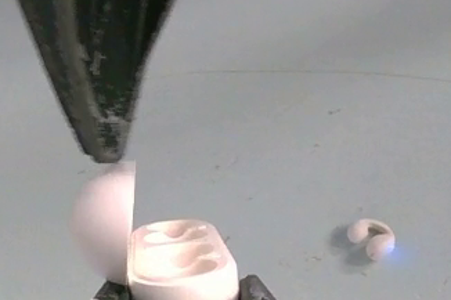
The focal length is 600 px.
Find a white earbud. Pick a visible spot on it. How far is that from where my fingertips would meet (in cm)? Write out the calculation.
Where the fingertips would meet: at (191, 291), depth: about 14.9 cm
White earbud: at (371, 231), depth: about 35.9 cm
Ahead = object depth - fingertip depth = 35.9 - 14.9 = 21.0 cm
Right of the fingertips: about 10.6 cm
Down from the fingertips: about -0.9 cm
Straight-line distance = sqrt(ahead^2 + right^2 + down^2) = sqrt(21.0^2 + 10.6^2 + (-0.9)^2) = 23.5 cm
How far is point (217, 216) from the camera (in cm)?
37.5
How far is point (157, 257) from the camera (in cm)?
12.7
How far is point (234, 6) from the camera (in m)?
0.42
